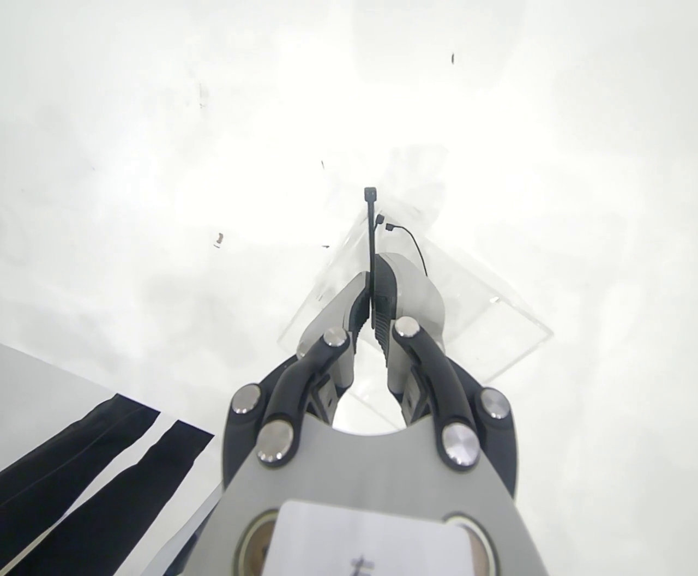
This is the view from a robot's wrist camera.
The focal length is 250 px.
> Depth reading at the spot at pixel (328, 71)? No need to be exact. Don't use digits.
Twelve centimetres.
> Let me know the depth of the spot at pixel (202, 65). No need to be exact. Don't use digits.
Thirteen centimetres.
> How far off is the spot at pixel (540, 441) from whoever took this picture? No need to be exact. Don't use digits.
Seventeen centimetres.
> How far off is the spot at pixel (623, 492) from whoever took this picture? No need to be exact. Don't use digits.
Seventeen centimetres.
